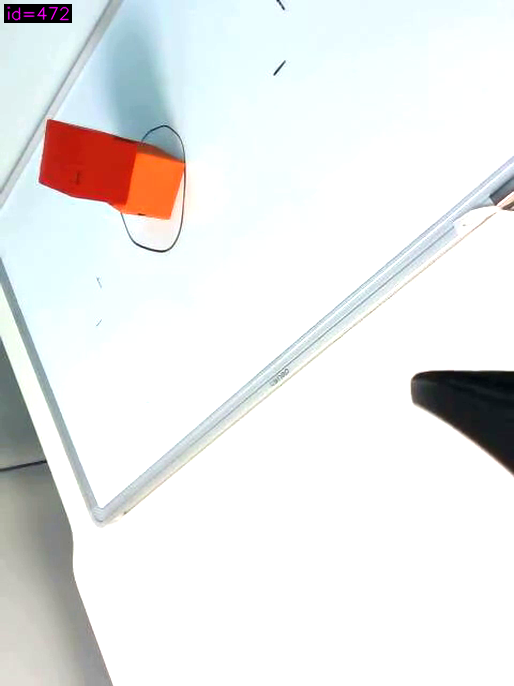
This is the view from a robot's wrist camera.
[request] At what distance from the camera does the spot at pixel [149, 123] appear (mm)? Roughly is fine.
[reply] 583 millimetres
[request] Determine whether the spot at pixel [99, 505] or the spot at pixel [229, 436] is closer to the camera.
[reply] the spot at pixel [229, 436]
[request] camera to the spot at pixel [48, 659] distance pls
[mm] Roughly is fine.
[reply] 686 millimetres
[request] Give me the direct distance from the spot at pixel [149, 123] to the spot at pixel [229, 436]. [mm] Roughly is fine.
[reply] 283 millimetres
